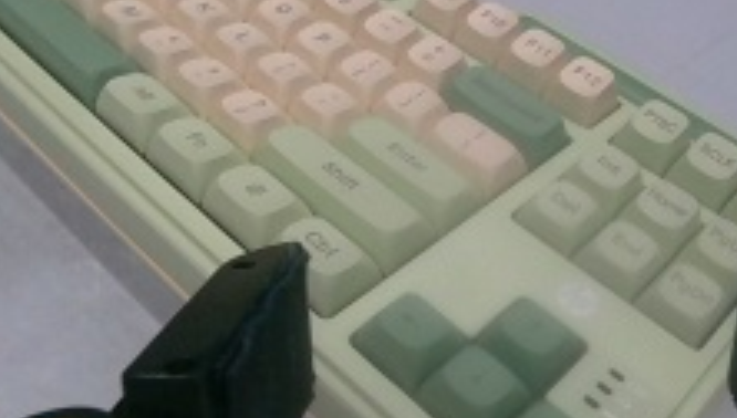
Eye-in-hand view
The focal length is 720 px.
Q1. Is the gap between the camera and point (619, 267) smaller than 24 centimetres?
A1. Yes.

Q2. Compute the depth of point (519, 97) in camera coordinates. No need to be exact.
A2. Approx. 21 centimetres.

Q3. what is distance of point (549, 260) to the camera
No need to be exact.
A3. Approx. 18 centimetres.

Q4. How far from point (619, 267) is point (605, 137)? No need to be exact.
A4. Approx. 5 centimetres.

Q5. Quick one: depth of point (184, 296)? No need to be exact.
A5. Approx. 18 centimetres.

Q6. Is distance camera to point (605, 137) smaller than 40 centimetres?
A6. Yes.

